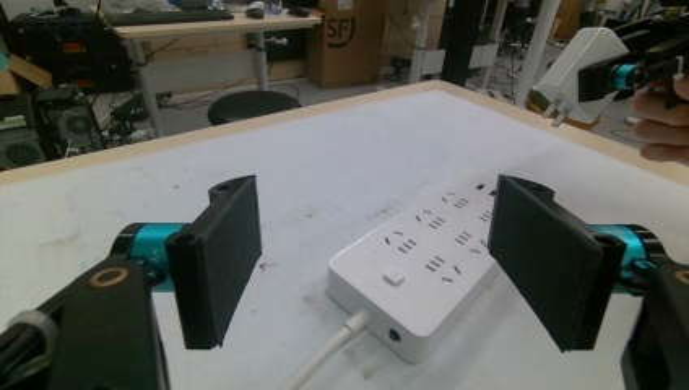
Q: Depth reading at the surface at (130, 86) (cm)?
A: about 242.7 cm
Q: Please tell me the depth of the surface at (537, 135) as seen from the camera. I need it in cm.
A: about 53.6 cm
Q: Work out how far the cardboard box at pixel (350, 38) is from the camera's viewpoint. I need it in cm.
A: about 260.0 cm
